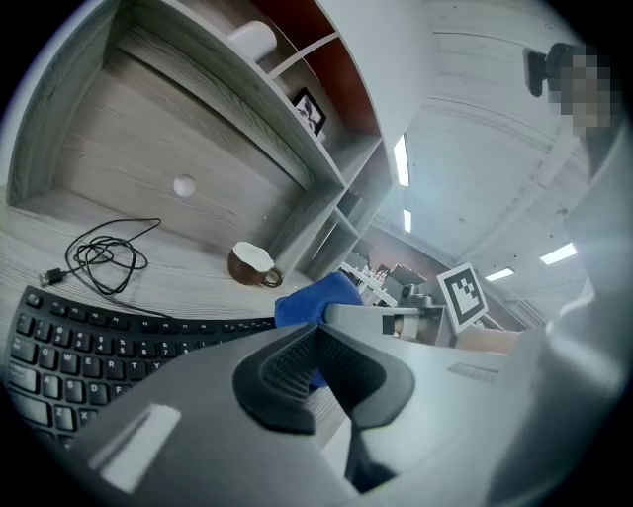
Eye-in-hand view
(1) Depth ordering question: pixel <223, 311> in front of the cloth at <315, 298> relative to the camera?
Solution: No
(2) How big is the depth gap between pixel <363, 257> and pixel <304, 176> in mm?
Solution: Approximately 2348 mm
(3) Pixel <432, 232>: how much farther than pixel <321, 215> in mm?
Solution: Approximately 3155 mm
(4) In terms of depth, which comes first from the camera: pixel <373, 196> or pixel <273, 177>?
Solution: Pixel <273, 177>
